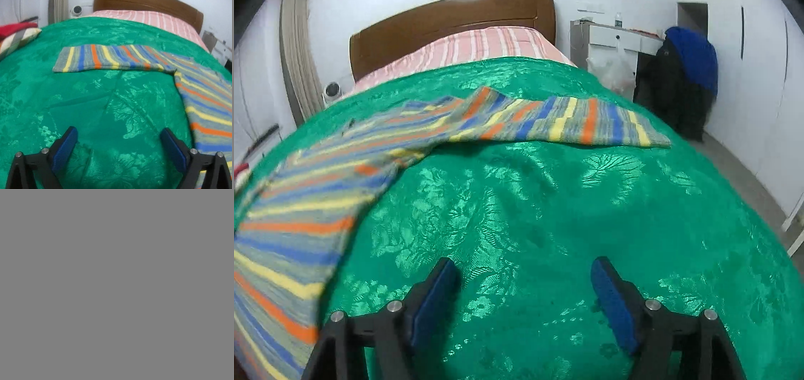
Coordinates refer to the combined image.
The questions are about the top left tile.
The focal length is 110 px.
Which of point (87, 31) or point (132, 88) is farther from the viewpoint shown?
point (87, 31)

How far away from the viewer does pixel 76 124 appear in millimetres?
102

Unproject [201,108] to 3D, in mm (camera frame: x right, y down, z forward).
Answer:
(143, 21, 136)

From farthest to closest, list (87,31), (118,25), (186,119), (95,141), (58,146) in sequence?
(118,25)
(87,31)
(186,119)
(95,141)
(58,146)

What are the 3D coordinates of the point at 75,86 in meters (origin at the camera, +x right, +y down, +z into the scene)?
(-0.057, -0.012, 0.142)

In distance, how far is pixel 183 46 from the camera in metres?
0.45

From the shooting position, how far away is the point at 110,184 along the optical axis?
0.07 m

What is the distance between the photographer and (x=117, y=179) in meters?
0.07

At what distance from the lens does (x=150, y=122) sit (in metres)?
0.12

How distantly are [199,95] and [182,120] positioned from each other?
8.3cm

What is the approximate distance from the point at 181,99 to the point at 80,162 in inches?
6.54

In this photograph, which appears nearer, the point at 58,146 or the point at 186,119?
the point at 58,146

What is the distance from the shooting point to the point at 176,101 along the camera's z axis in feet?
0.48

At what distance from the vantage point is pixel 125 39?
322 mm

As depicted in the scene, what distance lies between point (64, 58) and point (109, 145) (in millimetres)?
185

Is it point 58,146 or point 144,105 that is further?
point 144,105

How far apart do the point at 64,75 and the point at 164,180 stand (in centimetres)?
19.0

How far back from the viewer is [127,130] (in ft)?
0.35

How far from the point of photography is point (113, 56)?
204mm

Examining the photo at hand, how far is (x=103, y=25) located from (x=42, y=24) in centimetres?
163.5

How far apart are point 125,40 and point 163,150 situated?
313mm

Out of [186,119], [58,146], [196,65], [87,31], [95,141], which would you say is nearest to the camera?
[58,146]

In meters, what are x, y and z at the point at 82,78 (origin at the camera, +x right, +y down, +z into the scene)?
(-0.050, -0.024, 0.154)
